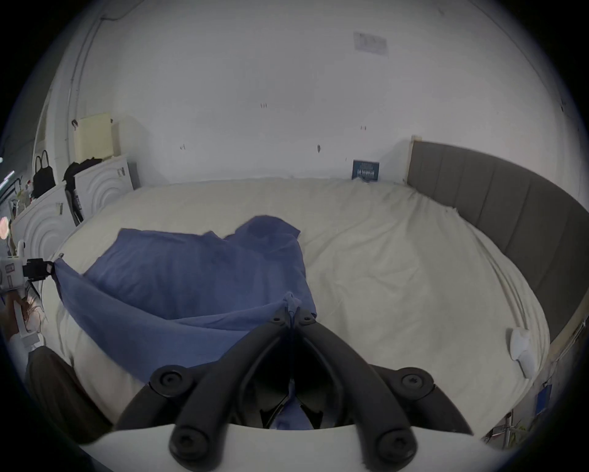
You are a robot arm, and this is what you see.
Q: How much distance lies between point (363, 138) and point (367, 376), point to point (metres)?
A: roughly 1.156 m
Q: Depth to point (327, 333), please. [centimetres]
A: roughly 7.8 cm
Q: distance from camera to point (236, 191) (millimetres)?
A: roughly 750 mm
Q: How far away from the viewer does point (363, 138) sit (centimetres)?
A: roughly 91.2 cm
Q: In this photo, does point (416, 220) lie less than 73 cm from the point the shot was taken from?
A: yes
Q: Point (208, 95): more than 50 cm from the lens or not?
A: yes
